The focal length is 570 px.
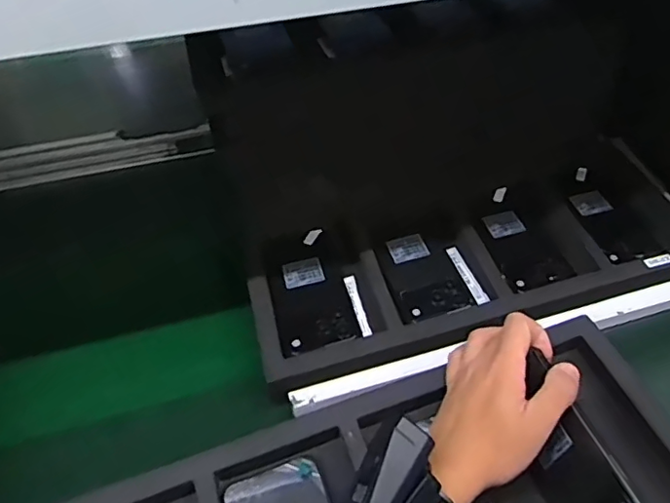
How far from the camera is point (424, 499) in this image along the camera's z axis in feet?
1.196

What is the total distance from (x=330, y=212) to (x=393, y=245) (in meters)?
0.088

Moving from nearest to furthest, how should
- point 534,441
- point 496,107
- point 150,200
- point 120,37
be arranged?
point 120,37 → point 534,441 → point 496,107 → point 150,200

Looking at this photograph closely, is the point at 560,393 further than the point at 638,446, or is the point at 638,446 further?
the point at 638,446

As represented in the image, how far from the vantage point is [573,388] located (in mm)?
407

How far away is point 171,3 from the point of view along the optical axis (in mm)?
356

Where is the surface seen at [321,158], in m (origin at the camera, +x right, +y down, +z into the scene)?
(-0.015, -0.112, 0.686)

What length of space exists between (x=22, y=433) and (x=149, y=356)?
0.124m

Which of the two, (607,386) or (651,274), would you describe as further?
(651,274)

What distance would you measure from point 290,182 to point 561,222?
318 millimetres

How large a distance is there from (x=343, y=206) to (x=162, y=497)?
1.193ft

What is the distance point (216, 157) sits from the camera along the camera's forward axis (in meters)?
0.631

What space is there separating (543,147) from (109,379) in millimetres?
571

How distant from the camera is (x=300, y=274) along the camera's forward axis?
62.2 cm

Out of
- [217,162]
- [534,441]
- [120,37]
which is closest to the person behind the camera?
[120,37]

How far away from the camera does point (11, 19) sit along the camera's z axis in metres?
0.341

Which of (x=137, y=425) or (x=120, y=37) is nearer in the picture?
(x=120, y=37)

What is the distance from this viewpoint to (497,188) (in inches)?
27.47

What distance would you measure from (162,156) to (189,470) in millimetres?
535

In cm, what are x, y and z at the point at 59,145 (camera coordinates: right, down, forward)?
(-43.0, -16.7, 94.5)

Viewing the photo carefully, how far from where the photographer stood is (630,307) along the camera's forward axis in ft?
1.893

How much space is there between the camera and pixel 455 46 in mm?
693

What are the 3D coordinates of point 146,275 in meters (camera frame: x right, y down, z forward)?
(-0.262, 0.033, 0.833)
